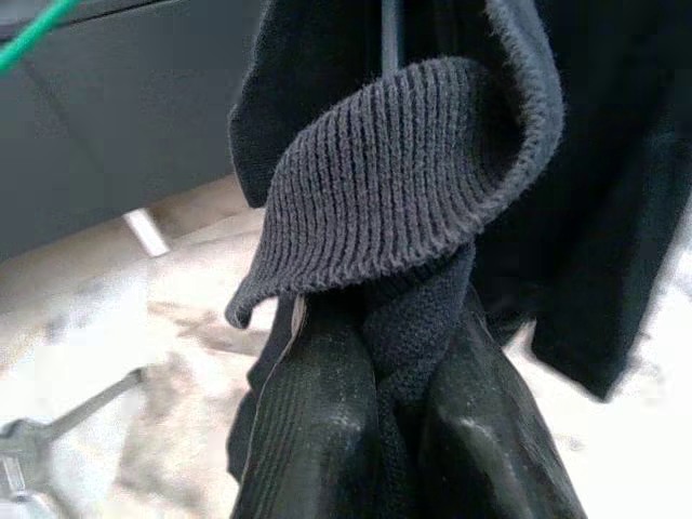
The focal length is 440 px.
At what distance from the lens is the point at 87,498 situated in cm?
68.8

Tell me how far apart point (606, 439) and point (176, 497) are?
0.697 metres

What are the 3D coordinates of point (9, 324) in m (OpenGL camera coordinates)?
(-0.690, -0.136, -0.882)

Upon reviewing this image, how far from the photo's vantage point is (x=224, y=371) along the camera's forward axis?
80.7 centimetres

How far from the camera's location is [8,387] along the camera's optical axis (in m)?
0.818

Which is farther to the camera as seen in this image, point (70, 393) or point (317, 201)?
point (70, 393)

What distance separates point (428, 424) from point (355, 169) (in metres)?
0.036

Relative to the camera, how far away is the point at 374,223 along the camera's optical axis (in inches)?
2.41

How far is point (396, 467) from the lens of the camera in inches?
2.44

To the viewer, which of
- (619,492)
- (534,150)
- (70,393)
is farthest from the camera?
(70,393)

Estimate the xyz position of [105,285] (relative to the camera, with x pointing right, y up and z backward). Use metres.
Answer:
(-0.522, -0.060, -0.931)

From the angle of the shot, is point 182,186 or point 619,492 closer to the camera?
point 619,492

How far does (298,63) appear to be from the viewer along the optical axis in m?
0.101

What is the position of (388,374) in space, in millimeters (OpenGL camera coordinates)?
(6, -17, -64)

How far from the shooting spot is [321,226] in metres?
0.065

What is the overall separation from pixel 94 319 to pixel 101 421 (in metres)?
0.219

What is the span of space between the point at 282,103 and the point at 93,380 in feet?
2.885

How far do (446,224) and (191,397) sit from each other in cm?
82.1

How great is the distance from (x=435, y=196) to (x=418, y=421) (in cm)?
3.2

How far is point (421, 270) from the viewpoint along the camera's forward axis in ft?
0.203

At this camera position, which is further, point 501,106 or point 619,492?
point 619,492

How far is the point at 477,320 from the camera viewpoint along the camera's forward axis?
0.224 ft

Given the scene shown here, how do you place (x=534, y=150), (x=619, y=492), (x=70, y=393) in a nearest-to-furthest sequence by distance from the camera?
1. (x=534, y=150)
2. (x=619, y=492)
3. (x=70, y=393)
